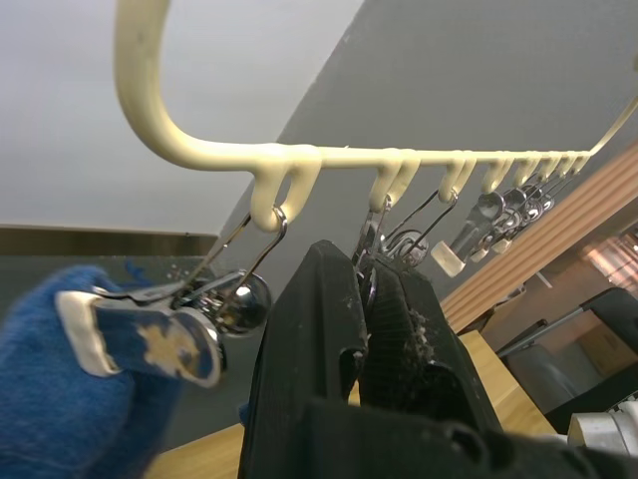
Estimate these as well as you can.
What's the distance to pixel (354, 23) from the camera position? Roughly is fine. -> ~878 mm
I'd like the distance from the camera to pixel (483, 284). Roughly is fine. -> ~550 mm
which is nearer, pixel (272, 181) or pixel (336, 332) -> pixel (336, 332)
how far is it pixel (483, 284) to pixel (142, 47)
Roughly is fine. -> ~559 mm
